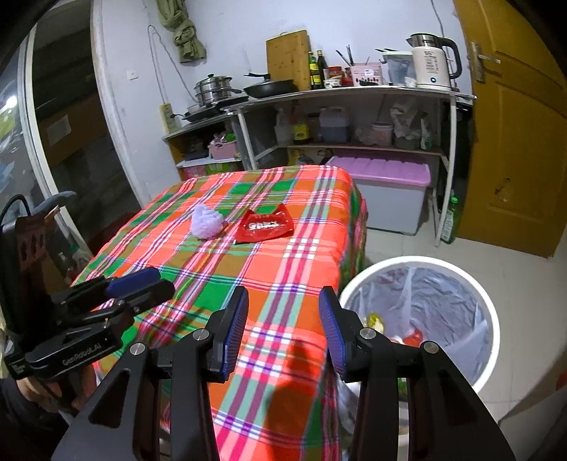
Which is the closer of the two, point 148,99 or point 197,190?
point 197,190

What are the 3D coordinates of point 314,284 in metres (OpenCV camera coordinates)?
(0.038, 0.054, 0.250)

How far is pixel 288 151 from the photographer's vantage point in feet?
4.575

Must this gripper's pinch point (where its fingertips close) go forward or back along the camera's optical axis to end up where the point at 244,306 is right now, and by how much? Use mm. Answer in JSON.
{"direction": "back", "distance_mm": 21}

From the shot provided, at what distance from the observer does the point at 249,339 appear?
0.677 ft

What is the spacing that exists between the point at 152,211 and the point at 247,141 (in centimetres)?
71.4

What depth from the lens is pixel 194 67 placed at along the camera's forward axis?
4.313 feet

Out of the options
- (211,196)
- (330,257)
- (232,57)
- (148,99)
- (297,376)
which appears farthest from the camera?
(232,57)

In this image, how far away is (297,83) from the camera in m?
1.050

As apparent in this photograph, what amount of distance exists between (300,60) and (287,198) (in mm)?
1105

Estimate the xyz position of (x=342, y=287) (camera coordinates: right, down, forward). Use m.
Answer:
(0.083, 0.068, 0.287)

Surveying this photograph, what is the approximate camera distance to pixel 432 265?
28.2 centimetres

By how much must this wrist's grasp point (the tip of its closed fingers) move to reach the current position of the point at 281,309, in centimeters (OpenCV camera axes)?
(-0.2, 4.1, 10.1)

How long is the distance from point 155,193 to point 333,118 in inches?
51.87

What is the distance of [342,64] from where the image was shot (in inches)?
36.26

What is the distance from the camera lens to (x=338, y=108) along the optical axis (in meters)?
1.013

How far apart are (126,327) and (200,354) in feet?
0.292

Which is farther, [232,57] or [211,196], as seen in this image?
[232,57]

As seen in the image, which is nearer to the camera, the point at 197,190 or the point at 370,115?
the point at 197,190

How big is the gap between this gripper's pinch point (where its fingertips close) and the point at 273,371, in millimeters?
97

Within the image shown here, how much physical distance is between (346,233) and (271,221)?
12.3 centimetres

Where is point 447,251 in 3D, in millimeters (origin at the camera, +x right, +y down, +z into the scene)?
(813, 64, 843)

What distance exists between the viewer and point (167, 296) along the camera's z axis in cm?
15.4

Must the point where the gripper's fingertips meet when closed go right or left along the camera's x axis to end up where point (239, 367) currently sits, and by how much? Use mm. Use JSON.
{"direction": "left", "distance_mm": 43}

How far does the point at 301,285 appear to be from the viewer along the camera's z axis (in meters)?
0.250

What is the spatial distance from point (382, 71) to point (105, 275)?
126.4 cm

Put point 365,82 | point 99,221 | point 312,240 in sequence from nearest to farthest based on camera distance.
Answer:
1. point 312,240
2. point 365,82
3. point 99,221
